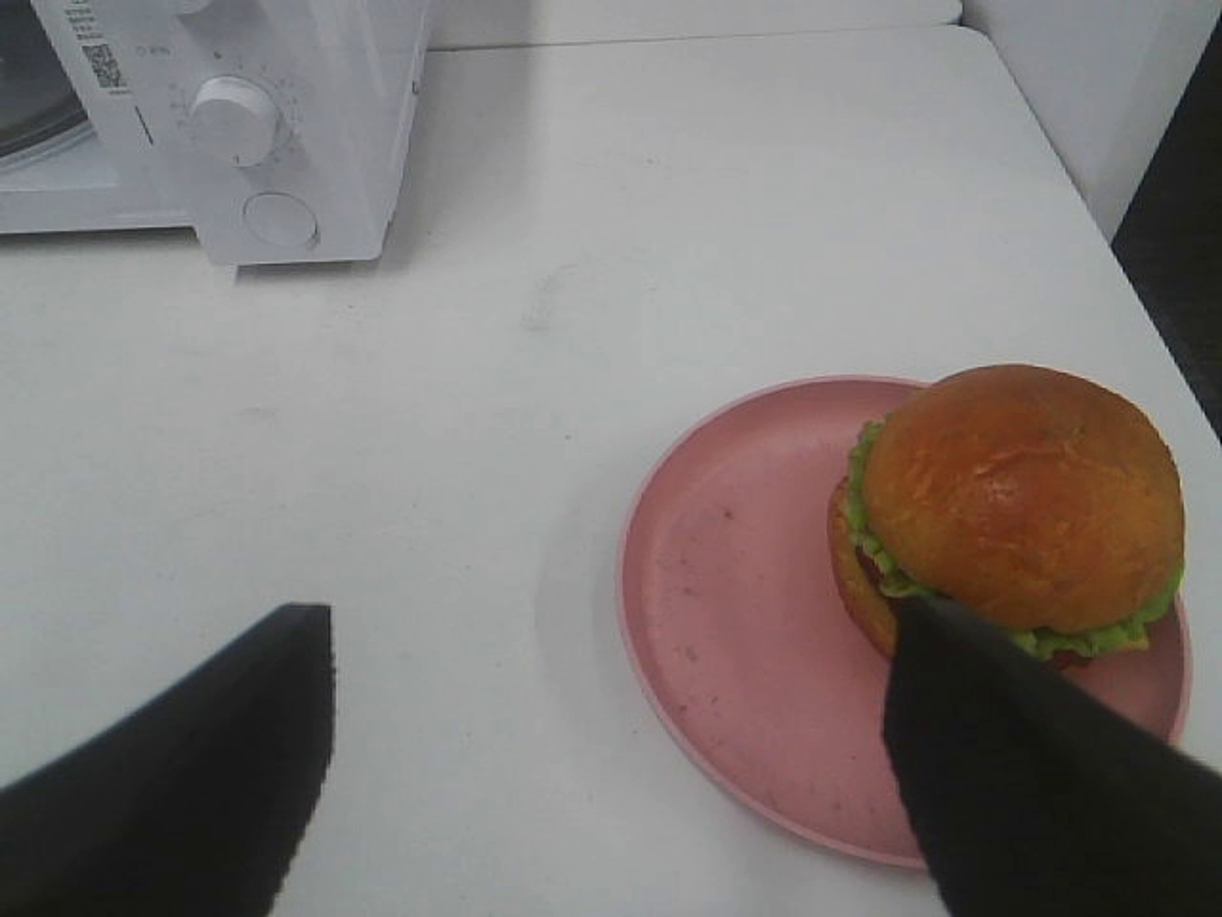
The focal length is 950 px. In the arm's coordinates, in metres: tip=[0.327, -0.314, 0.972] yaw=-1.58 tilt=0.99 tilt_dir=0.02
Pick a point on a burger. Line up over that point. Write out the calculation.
Burger: pixel (1014, 488)
Spot straight below the gripper: below the image
Gap right in the image ≈ 0.121 m
Gap up in the image ≈ 0.110 m
Image right, in the arm's axes = (cos(yaw), sin(yaw)) = (cos(-1.58), sin(-1.58)) = (-0.009, -1.000)
Image up, in the arm's axes = (-sin(yaw), cos(yaw)) = (1.000, -0.009)
Move = gap right · image right + gap up · image up = 0.121 · (-0.009, -1.000) + 0.110 · (1.000, -0.009) = (0.109, -0.122) m
New position = tip + move = (0.327, -0.314) + (0.109, -0.122) = (0.436, -0.436) m
Length of the move = √(0.109² + (-0.122)²) = 0.164 m
Lined up to begin with (within 0.02 m)? 0.164 ≥ 0.02, so no
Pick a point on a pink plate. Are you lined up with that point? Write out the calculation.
Pink plate: pixel (743, 610)
Spot straight below the gripper: below the image
Gap right in the image ≈ 0.049 m
Gap up in the image ≈ 0.116 m
Image right, in the arm's axes = (cos(yaw), sin(yaw)) = (cos(-1.58), sin(-1.58)) = (-0.009, -1.000)
Image up, in the arm's axes = (-sin(yaw), cos(yaw)) = (1.000, -0.009)
Move = gap right · image right + gap up · image up = 0.049 · (-0.009, -1.000) + 0.116 · (1.000, -0.009) = (0.116, -0.050) m
New position = tip + move = (0.327, -0.314) + (0.116, -0.050) = (0.443, -0.364) m
Length of the move = √(0.116² + (-0.050)²) = 0.126 m
Lined up (within 0.02 m)? 0.126 ≥ 0.02, so no
